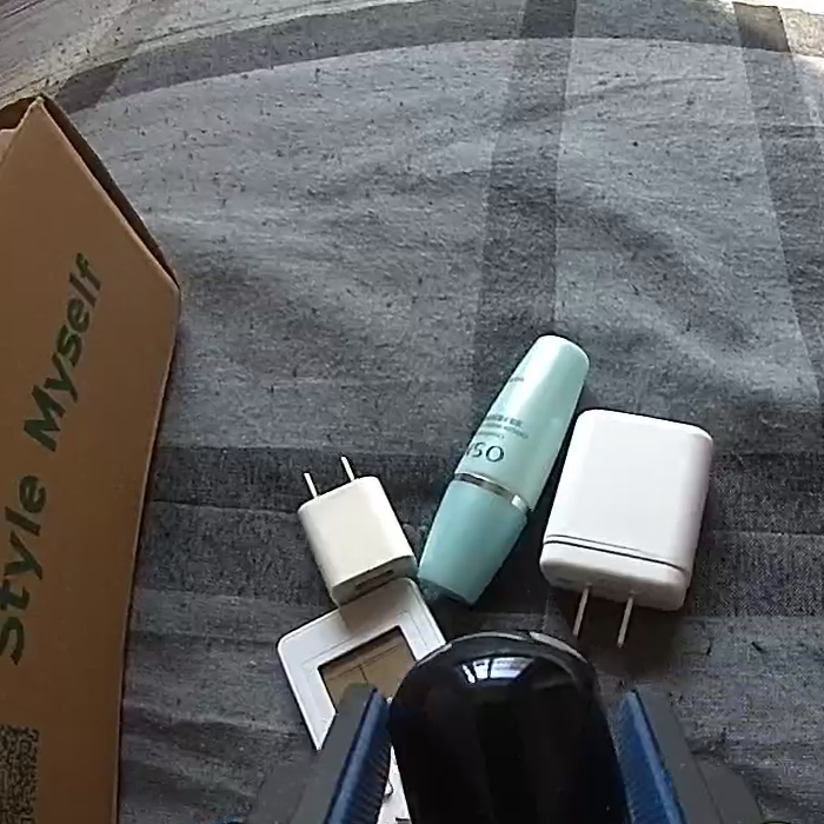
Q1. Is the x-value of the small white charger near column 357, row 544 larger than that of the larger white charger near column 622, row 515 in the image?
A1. no

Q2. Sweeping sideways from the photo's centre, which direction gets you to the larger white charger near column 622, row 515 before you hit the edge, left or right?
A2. right

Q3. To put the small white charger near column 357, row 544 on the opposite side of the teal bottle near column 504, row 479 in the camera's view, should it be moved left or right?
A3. right

